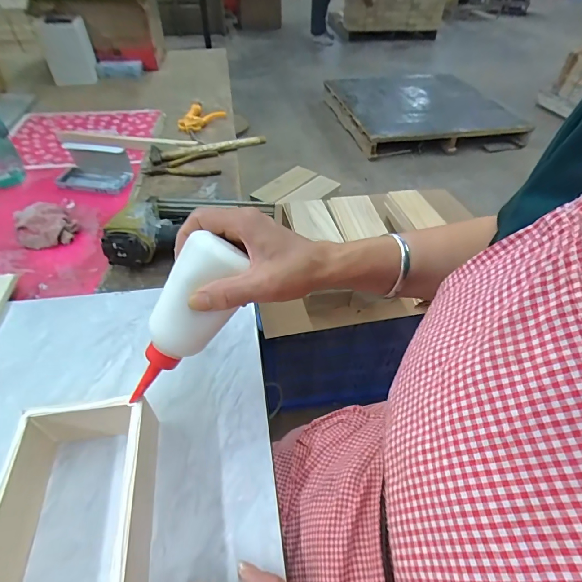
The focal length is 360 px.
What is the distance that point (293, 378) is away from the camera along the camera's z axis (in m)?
0.95

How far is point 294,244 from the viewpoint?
11.57 inches

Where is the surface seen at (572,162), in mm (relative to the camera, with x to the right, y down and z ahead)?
(139, -63, 177)

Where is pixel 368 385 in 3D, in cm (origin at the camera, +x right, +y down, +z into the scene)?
(22.9, 27.9, 106.5)

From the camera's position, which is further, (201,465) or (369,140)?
(369,140)

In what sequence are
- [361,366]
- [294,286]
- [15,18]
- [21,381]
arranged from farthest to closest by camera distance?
[15,18] > [361,366] > [21,381] > [294,286]

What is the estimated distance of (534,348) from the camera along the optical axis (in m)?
0.14

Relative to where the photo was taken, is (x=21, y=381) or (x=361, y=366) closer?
(x=21, y=381)

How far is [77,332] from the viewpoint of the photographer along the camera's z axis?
42.9cm

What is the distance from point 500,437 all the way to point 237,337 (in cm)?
32.7

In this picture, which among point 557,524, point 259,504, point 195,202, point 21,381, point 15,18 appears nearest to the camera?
point 557,524

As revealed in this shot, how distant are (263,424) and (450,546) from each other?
24.3cm

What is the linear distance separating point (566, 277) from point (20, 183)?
870 millimetres

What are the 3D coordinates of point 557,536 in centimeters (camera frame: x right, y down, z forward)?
(8.8, 8.1, 11.9)

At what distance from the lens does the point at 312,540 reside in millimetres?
300

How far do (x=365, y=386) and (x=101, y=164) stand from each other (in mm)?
871

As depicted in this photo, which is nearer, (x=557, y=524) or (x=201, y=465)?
(x=557, y=524)

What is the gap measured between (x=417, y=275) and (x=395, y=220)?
683 mm

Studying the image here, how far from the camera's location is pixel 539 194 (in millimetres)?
192

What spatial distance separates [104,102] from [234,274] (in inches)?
42.51

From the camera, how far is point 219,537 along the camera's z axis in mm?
295

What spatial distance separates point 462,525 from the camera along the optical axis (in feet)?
0.44

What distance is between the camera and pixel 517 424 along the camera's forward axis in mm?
134
